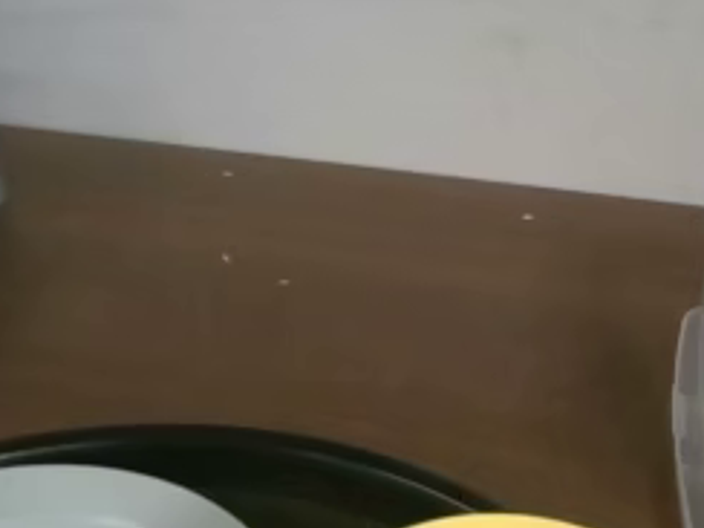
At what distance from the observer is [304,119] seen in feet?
2.120

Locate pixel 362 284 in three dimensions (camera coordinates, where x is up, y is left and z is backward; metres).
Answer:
(-0.011, -0.007, -0.505)

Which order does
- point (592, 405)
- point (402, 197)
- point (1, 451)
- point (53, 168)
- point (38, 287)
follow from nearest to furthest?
point (1, 451), point (592, 405), point (38, 287), point (402, 197), point (53, 168)

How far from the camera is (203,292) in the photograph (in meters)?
0.498

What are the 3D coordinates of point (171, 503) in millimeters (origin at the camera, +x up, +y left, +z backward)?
(-82, 61, -327)

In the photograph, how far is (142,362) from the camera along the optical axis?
44.2 centimetres

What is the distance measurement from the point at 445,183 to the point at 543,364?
0.714ft

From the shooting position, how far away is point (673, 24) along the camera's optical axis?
55.0 centimetres

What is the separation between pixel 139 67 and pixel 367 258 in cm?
24.3

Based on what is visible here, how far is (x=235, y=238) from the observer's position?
1.811ft

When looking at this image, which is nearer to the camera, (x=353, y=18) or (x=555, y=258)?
(x=555, y=258)

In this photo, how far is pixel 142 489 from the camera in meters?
0.332

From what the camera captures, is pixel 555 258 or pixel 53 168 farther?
pixel 53 168

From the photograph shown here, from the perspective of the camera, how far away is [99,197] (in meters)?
0.602

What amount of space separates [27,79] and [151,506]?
17.74 inches

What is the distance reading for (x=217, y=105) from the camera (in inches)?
25.99

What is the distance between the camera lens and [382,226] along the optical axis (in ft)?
1.858

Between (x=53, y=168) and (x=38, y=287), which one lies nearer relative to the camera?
(x=38, y=287)

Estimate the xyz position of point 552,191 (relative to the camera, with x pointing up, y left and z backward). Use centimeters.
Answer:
(4.7, -13.3, -60.9)

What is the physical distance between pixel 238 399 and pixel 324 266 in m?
0.126

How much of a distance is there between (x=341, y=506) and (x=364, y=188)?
0.994 feet

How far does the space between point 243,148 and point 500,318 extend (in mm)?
272

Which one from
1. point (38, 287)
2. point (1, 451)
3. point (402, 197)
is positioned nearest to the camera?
point (1, 451)
